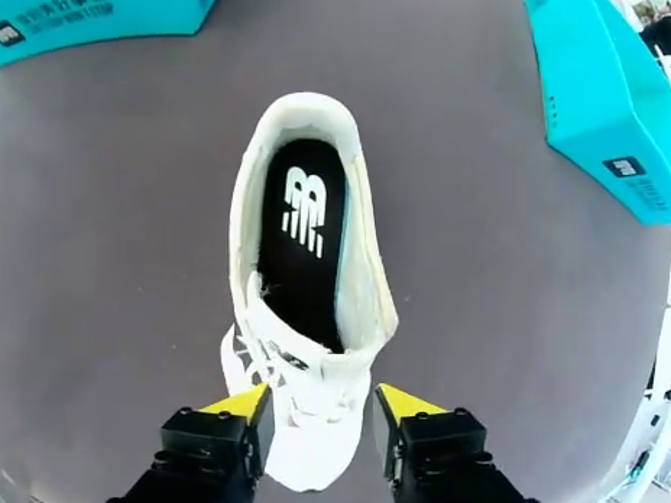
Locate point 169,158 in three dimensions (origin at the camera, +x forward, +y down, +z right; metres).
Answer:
(0.220, -0.081, -0.137)

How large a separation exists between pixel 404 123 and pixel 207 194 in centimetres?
18.3

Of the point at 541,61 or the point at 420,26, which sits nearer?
the point at 420,26

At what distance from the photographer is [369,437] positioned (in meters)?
0.256

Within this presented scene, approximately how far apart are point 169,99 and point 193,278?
163 mm

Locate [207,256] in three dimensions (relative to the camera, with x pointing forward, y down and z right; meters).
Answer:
(0.228, 0.003, -0.102)

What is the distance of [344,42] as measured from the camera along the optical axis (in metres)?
0.247

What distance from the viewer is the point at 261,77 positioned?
23.3 cm

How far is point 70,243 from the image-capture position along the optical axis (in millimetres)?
201

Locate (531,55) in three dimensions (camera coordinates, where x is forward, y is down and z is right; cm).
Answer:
(29.8, -28.4, 27.8)

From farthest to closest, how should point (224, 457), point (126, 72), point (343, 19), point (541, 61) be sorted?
point (541, 61) > point (343, 19) > point (126, 72) > point (224, 457)

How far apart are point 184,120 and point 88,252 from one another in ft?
0.472

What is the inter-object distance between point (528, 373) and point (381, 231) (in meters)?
0.259

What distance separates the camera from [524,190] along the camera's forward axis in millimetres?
288

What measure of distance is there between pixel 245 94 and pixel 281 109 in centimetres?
13.2

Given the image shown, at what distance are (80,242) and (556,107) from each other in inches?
21.19

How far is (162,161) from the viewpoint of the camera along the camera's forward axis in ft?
0.719

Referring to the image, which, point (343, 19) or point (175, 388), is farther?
point (343, 19)

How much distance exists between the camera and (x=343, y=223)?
193 millimetres

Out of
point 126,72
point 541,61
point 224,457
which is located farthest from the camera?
point 541,61

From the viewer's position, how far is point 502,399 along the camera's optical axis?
28.8 cm

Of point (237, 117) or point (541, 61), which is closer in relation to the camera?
point (237, 117)

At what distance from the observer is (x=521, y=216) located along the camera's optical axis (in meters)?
0.287
